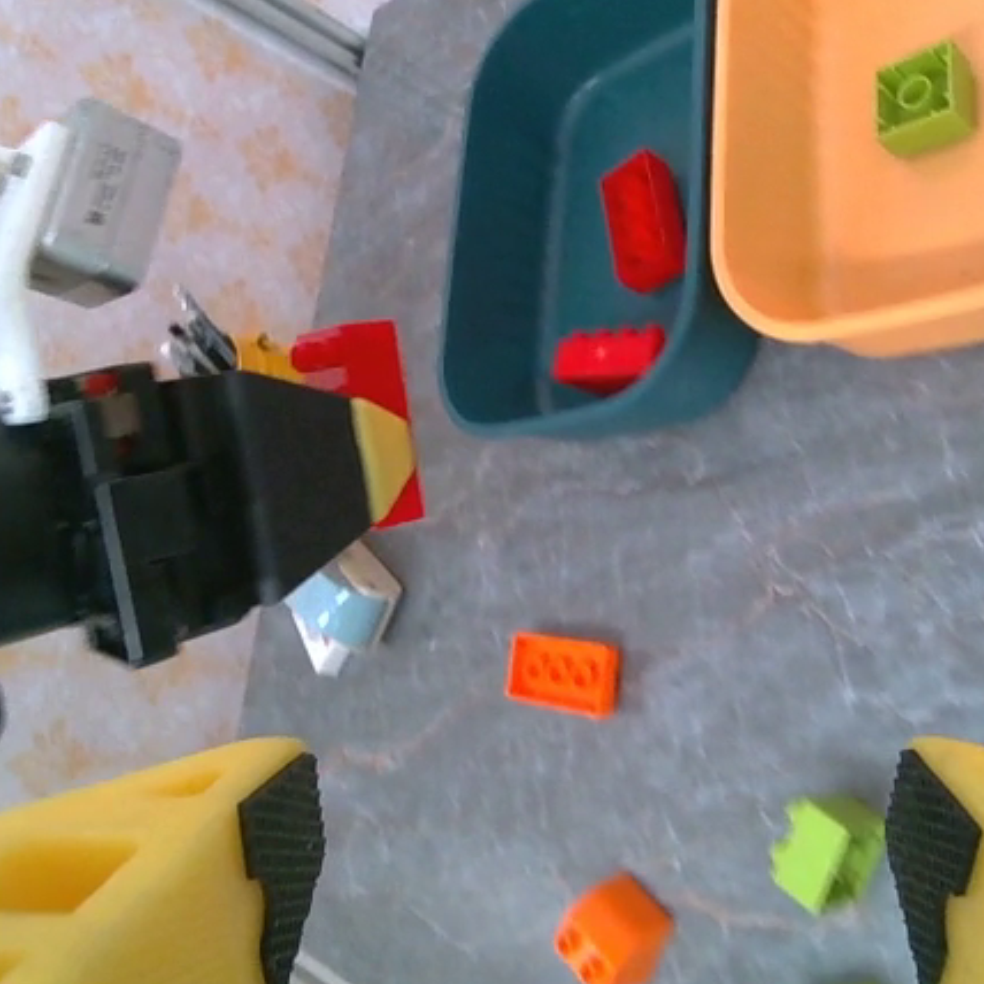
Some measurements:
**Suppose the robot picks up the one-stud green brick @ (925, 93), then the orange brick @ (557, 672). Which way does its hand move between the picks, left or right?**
Left

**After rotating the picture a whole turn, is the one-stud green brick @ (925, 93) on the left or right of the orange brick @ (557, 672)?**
Right

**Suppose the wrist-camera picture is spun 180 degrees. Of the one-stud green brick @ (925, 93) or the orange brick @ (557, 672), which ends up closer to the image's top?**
The orange brick

